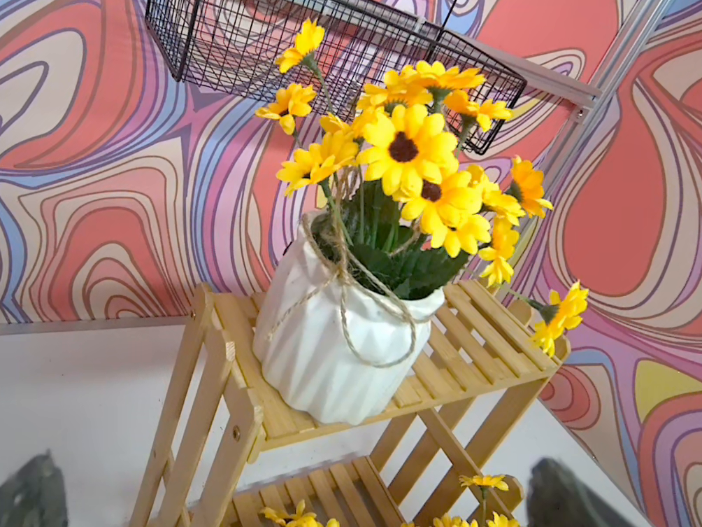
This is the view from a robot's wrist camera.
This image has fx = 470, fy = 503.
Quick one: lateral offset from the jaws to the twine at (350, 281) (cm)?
right by 3.0 centimeters
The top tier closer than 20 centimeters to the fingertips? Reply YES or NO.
NO
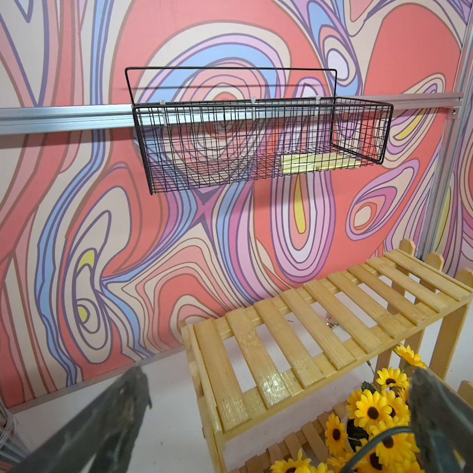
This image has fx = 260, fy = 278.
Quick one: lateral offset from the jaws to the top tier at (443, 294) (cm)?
right by 18.0 centimeters
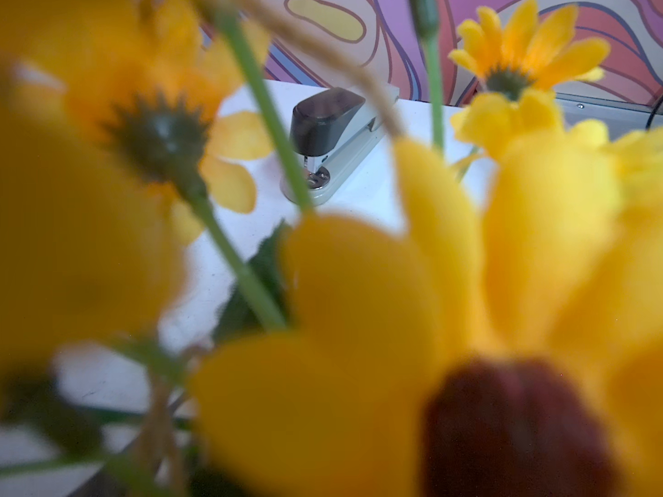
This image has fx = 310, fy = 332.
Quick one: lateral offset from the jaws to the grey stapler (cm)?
left by 1.6 centimeters
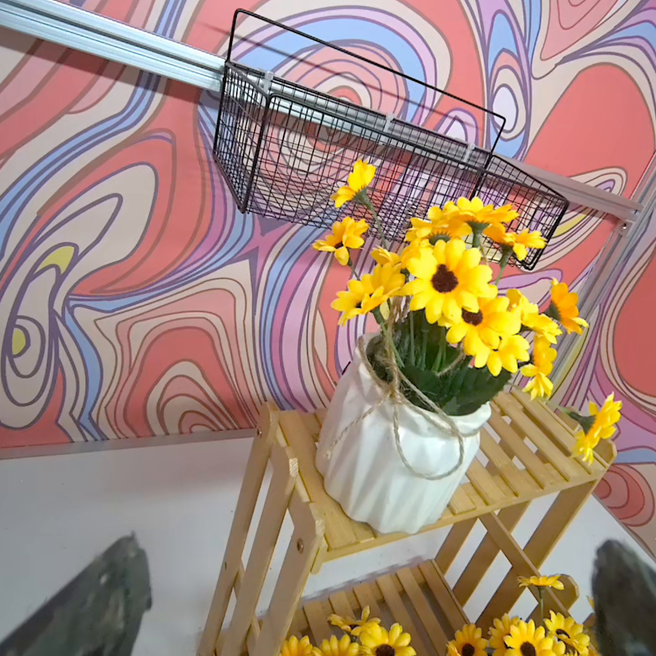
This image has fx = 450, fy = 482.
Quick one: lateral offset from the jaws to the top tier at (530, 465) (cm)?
right by 13.5 centimeters
